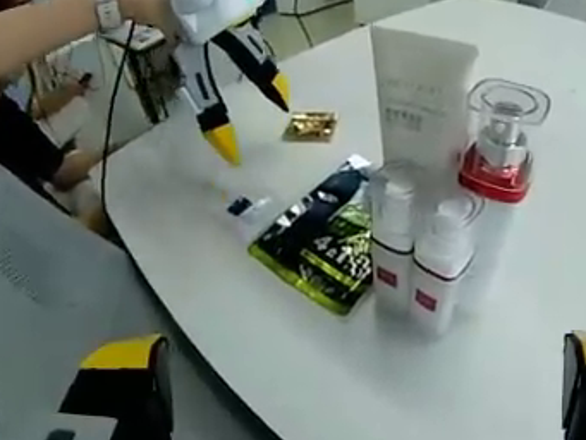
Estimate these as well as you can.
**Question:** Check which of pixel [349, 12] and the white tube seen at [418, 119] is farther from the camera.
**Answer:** Pixel [349, 12].

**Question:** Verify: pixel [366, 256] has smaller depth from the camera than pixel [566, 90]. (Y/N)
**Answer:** Y.

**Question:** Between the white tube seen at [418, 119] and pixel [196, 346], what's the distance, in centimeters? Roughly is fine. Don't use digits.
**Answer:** Twenty-three centimetres.

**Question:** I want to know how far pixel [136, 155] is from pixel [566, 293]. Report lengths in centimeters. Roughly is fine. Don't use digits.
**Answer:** Fifty-four centimetres.

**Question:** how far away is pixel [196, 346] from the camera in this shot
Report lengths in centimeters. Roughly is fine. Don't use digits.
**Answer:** Twenty-seven centimetres.

